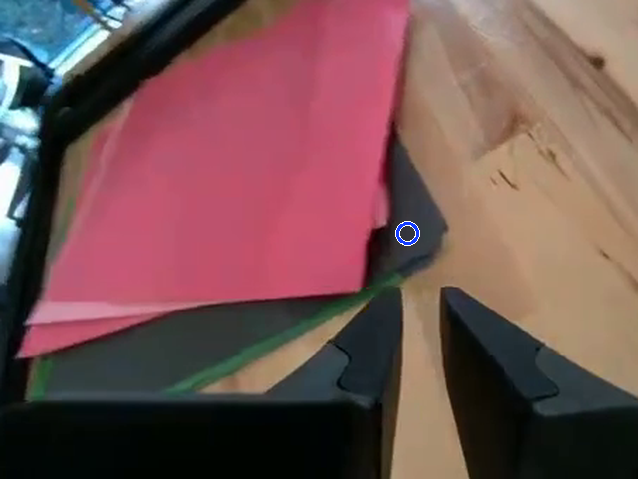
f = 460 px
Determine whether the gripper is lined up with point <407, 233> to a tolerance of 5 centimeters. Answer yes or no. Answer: Yes.
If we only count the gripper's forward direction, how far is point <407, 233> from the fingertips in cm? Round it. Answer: 12 centimeters.
